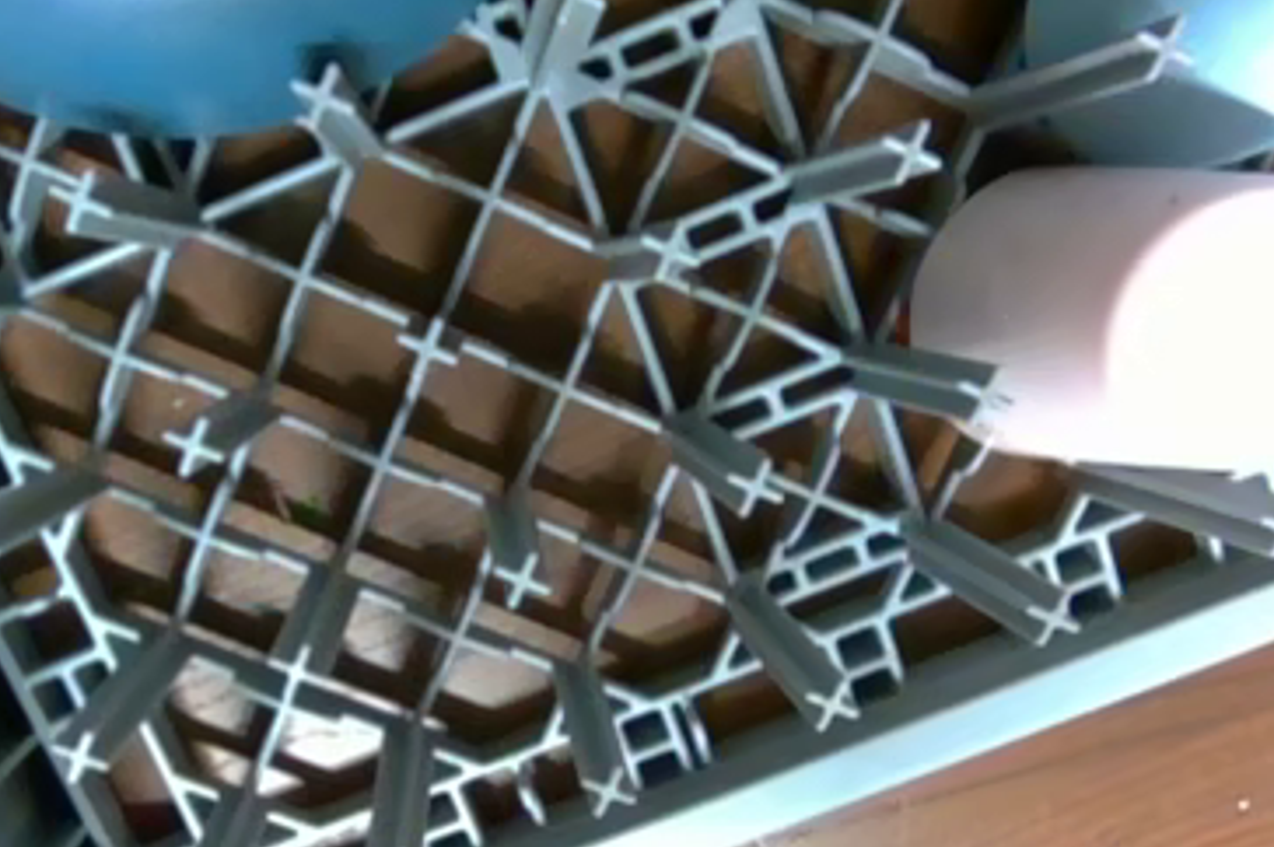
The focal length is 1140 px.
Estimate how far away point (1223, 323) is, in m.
0.218
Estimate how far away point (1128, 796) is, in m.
0.363
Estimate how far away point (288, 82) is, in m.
0.242
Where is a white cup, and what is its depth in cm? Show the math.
Position in the image: (1170, 295)
Edges: (1144, 462), (1161, 168)
Size in the image = √((1161 − 1144)² + (462 − 168)²) = 294 px
Actual size ≈ 6.0 cm
Depth = focal length × actual size / size in the image = 1140 × 6.0 / 294 = 23.3 cm
